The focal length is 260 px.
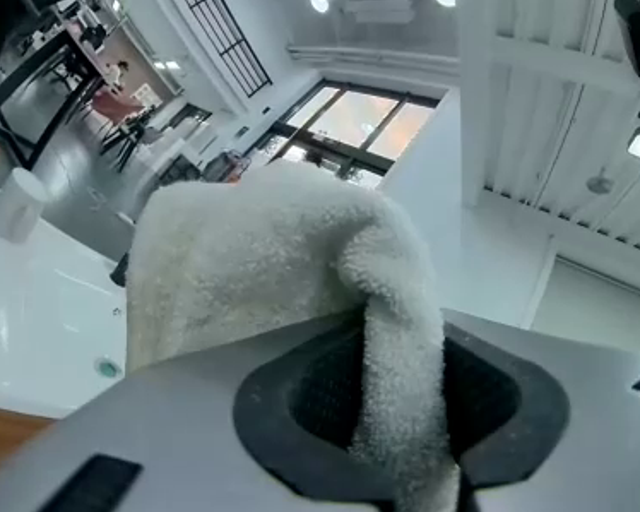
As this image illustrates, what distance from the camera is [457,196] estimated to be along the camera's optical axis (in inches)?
100.13

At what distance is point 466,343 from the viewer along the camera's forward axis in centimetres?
7.3

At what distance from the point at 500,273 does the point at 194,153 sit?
4.936m

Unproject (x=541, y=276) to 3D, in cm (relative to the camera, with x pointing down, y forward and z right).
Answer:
(33.1, 196.4, 206.2)

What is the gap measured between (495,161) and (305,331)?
2544 mm

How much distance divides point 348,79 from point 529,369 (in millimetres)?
5200

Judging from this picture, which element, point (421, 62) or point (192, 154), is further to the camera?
point (192, 154)

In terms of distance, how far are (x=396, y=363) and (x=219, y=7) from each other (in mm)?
5461

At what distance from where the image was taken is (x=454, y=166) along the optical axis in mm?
2654

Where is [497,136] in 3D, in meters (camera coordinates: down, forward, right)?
(-0.919, 1.598, 1.408)

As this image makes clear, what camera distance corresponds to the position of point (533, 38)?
75.0 cm

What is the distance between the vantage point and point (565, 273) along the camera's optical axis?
1.940 metres

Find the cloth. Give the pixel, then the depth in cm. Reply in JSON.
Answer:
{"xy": [271, 264], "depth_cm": 9.7}

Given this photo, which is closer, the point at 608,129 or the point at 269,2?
the point at 608,129

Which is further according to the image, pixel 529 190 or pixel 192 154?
pixel 192 154

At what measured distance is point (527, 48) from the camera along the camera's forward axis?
0.809 meters

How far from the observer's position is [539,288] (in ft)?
6.394

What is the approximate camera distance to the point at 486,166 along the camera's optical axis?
2.035 m
